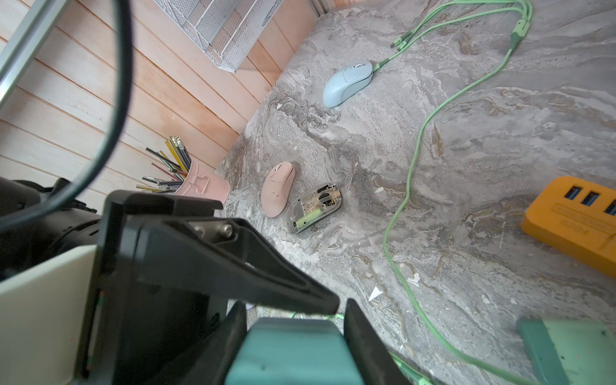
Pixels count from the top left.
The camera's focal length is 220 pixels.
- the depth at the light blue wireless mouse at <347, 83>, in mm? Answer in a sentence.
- The z-distance from the camera to the light blue wireless mouse at <347, 83> is 412 millimeters.
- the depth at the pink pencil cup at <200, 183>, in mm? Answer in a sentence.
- The z-distance from the camera to the pink pencil cup at <200, 183> is 513 millimeters.
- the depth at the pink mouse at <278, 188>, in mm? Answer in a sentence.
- The z-distance from the camera to the pink mouse at <278, 188> is 411 millimeters.
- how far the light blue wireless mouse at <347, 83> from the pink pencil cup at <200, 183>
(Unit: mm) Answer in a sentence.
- Measured point to point, the light blue wireless mouse at <347, 83> and the pink pencil cup at <200, 183> are 386 millimeters apart.
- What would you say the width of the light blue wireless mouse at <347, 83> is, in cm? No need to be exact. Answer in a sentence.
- To fit around the light blue wireless mouse at <347, 83>, the fingers should spread 5 centimeters.
